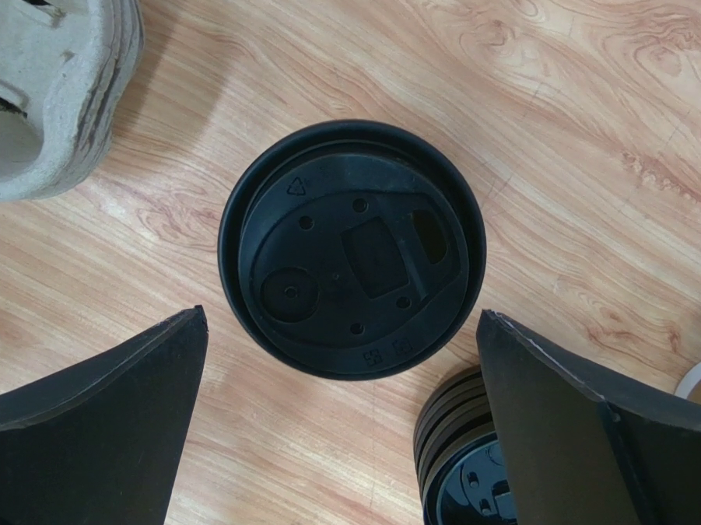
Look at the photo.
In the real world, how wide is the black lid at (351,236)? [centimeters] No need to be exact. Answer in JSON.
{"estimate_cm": 8}
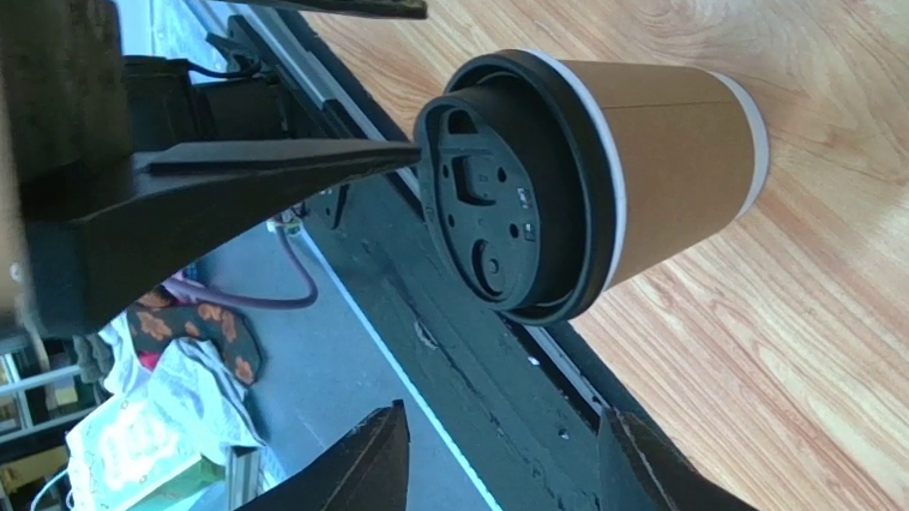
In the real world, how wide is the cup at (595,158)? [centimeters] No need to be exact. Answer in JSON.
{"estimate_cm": 8}
